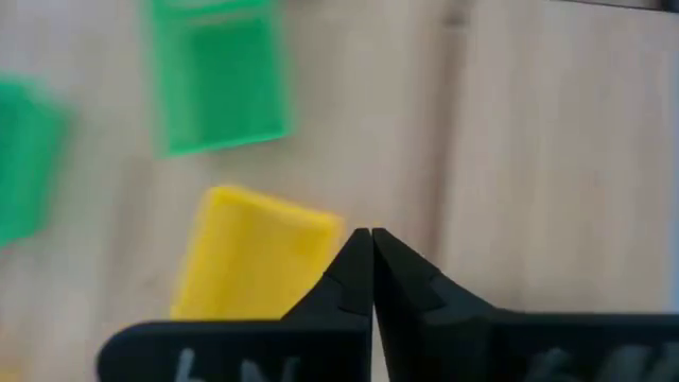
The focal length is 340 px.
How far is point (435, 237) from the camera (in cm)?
34.3
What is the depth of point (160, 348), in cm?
3.4
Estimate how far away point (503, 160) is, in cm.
30.8
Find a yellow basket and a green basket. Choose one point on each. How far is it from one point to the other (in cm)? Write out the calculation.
Yellow basket: pixel (262, 249), depth ≈ 34.3 cm
Green basket: pixel (215, 38), depth ≈ 35.6 cm
Gap in the image plane ≈ 22.5 cm
Depth gap = 35.6 − 34.3 = 1.3 cm
Straight-line distance = √(gap in the image plane² + depth gap²) = √(22.5² + 1.3²) = 22.5 cm
